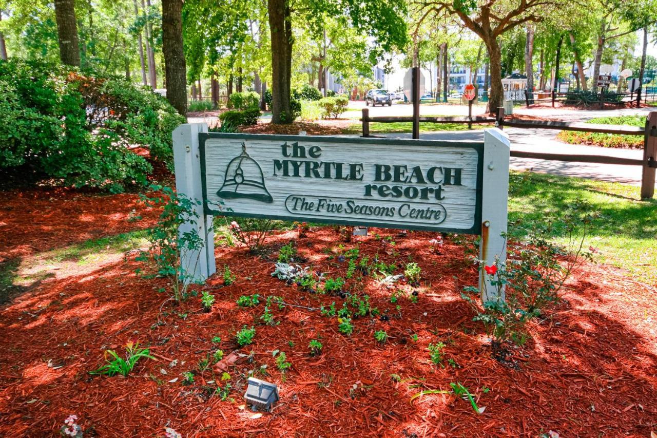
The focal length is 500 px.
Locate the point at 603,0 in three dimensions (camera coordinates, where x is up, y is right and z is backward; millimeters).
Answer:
(10139, 12799, -23328)

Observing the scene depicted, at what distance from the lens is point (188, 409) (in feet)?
8.28

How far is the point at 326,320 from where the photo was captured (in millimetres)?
3275

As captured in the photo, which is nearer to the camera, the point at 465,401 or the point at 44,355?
the point at 465,401

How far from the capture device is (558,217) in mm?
6270

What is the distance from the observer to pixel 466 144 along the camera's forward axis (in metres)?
3.16

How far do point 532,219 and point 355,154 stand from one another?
3.63 meters

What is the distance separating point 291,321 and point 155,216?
3973 millimetres

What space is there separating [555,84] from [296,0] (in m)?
27.7

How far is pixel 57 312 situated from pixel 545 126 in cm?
901

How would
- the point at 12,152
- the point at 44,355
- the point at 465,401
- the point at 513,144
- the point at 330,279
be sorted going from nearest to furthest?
1. the point at 465,401
2. the point at 44,355
3. the point at 330,279
4. the point at 12,152
5. the point at 513,144

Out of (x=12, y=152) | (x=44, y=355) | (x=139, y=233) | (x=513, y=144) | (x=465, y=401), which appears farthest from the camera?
(x=513, y=144)

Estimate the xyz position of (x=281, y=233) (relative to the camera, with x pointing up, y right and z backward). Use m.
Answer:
(-0.15, -0.49, -5.16)

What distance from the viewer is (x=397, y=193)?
3.42m

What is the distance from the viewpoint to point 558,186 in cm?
841

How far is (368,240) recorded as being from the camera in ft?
15.7

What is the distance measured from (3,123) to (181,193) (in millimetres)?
4228

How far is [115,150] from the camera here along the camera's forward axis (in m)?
7.41

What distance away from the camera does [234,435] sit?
2369 mm

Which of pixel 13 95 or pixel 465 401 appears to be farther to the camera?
pixel 13 95

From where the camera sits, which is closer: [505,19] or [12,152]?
[12,152]

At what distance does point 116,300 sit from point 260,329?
4.08 ft

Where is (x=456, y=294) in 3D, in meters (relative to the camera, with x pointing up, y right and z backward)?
(-0.54, 0.91, -3.58)
